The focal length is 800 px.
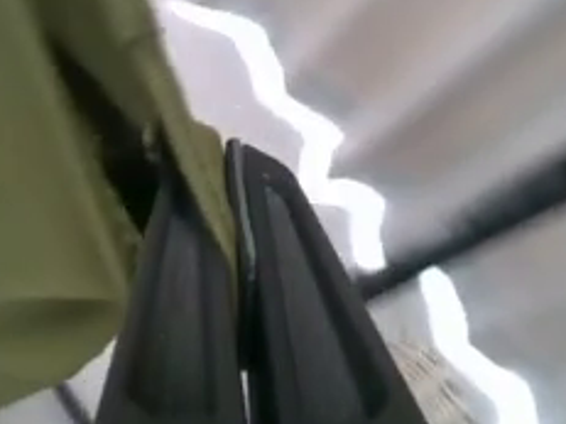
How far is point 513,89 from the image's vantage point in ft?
4.154

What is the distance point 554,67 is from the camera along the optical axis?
3.992 ft

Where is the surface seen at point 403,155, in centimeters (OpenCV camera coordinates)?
(20.3, -9.9, 143.0)

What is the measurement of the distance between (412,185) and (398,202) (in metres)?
0.052

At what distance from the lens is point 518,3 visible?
1203 mm

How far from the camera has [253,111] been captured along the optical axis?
1497 millimetres

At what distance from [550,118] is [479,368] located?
50.4cm

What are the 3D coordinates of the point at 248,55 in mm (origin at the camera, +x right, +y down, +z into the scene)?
(-70, -306, 1546)

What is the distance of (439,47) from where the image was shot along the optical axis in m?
1.308

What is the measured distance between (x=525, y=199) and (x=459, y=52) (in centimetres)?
73.9

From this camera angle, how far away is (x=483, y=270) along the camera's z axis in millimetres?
1440

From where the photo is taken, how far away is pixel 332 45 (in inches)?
56.44

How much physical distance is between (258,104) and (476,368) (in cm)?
62.7

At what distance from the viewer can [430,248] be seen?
2.152ft

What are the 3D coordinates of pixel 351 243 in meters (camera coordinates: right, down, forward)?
(0.118, 0.057, 1.474)

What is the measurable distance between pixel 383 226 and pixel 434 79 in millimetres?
312

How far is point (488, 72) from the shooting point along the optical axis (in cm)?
126.7
